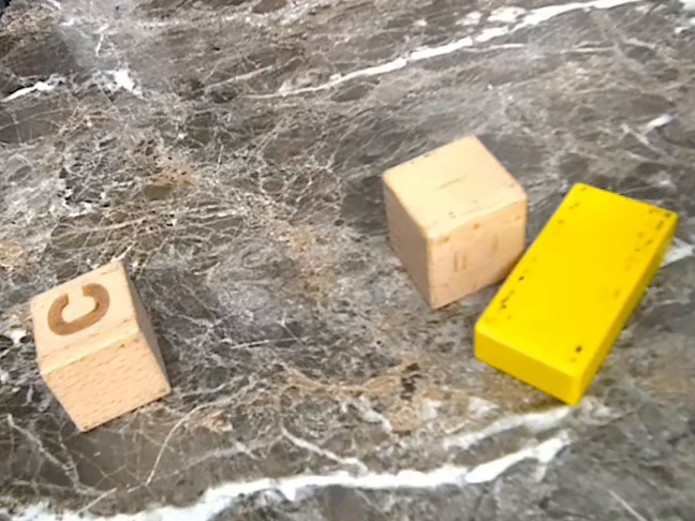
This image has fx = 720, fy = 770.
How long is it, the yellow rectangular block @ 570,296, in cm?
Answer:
approximately 5.8 cm
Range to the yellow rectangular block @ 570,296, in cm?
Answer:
approximately 18.6 cm
